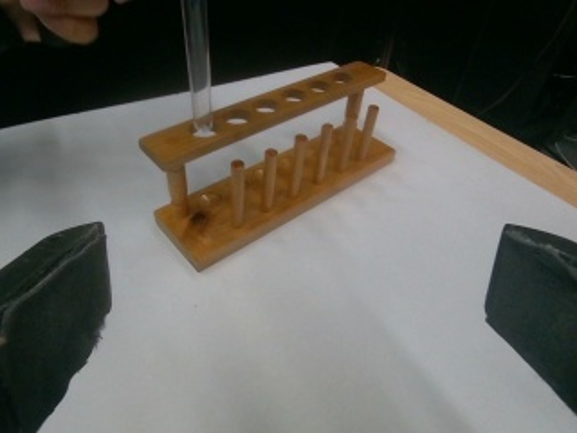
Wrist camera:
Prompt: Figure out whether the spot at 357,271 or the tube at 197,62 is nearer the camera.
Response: tube at 197,62

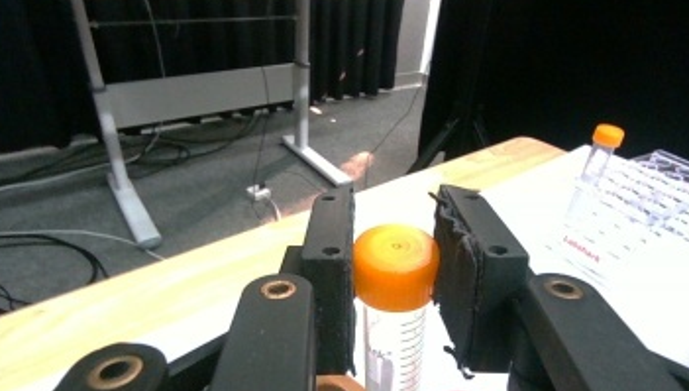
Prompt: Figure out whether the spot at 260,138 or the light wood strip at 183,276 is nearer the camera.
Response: light wood strip at 183,276

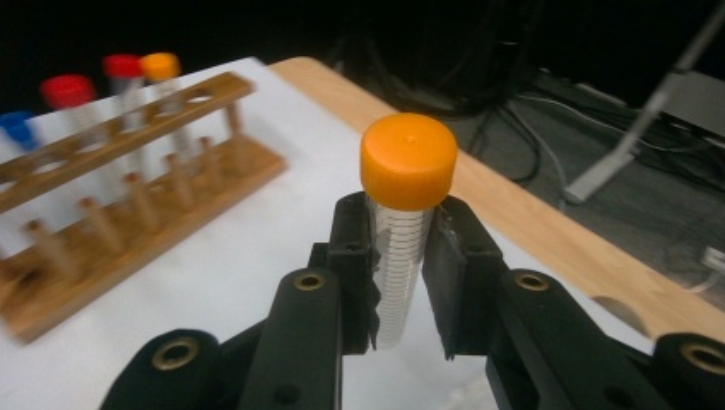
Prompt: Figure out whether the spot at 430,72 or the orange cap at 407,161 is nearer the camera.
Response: orange cap at 407,161

